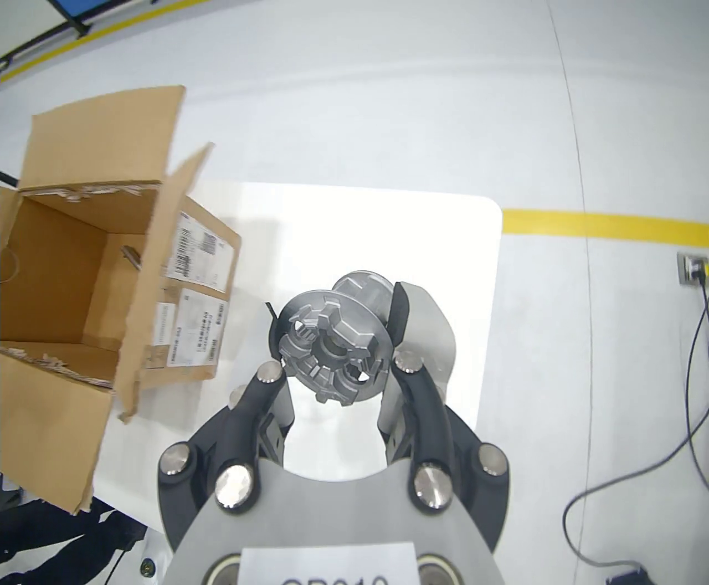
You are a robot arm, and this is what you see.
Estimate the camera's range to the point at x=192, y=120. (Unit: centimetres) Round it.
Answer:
133 cm from the camera.
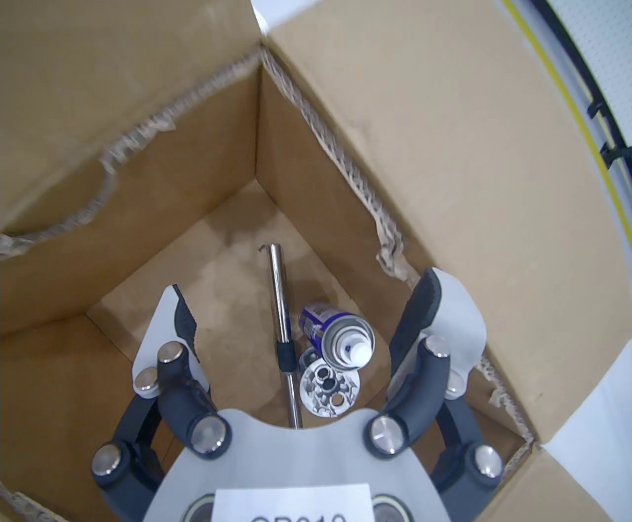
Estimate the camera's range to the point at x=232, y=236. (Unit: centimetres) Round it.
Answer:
25 cm from the camera.
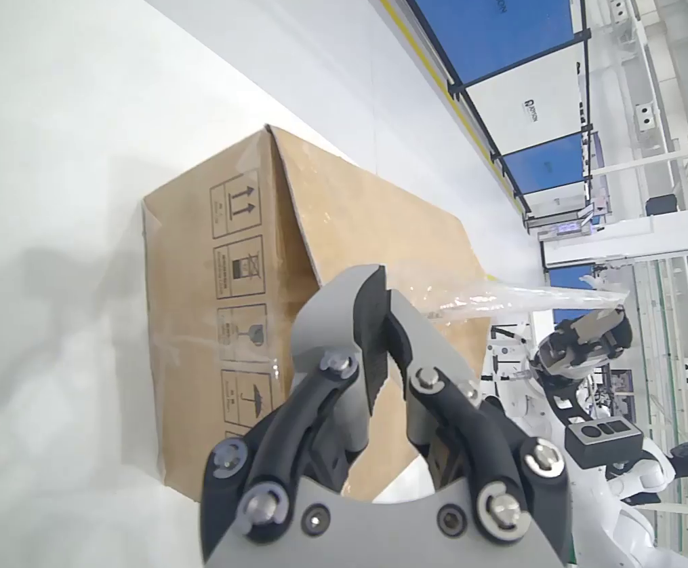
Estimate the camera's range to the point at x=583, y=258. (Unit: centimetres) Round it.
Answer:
541 cm from the camera.
